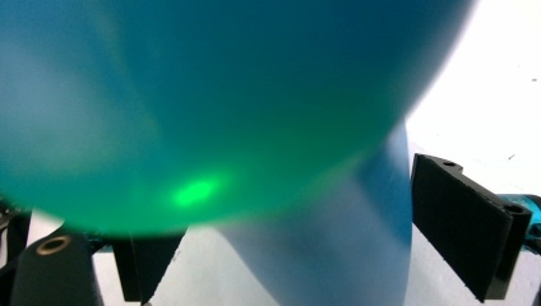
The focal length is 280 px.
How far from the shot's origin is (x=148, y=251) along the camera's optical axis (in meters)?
0.07

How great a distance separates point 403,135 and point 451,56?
3.21 inches

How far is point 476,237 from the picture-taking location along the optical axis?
0.229ft

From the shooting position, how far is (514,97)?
0.539 ft

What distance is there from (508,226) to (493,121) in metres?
0.13

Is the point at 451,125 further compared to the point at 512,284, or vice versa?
the point at 451,125

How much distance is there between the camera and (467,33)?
0.21 meters

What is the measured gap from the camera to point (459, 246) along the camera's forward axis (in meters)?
0.08

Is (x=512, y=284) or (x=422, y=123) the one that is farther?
(x=422, y=123)

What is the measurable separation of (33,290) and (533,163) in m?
0.20

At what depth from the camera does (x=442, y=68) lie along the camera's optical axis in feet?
0.64

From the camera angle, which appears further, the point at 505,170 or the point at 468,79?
the point at 468,79

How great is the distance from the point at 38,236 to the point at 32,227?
1.7 centimetres

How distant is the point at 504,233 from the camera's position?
6.2 centimetres

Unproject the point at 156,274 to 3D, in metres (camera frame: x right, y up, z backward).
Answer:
(-0.031, -0.033, -0.075)

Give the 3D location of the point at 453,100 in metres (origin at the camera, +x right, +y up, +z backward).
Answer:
(0.118, 0.034, -0.177)

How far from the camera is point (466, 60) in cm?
19.2

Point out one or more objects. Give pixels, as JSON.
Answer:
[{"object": "bottle", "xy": [211, 109]}]
